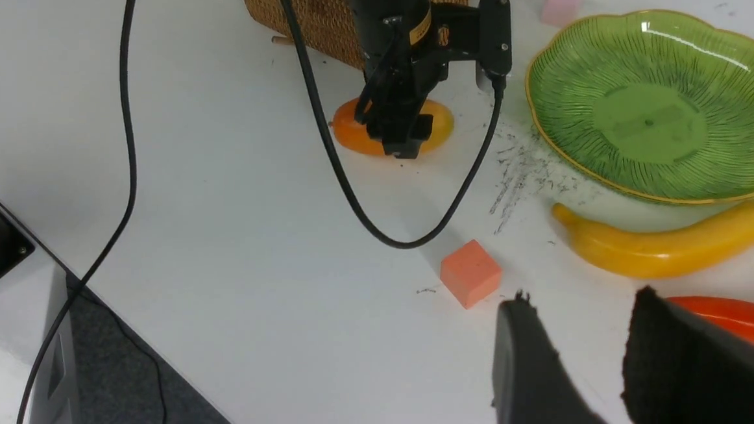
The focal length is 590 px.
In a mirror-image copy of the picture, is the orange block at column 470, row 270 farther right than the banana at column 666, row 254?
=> Yes.
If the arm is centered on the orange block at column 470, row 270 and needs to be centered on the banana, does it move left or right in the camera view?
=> Right.
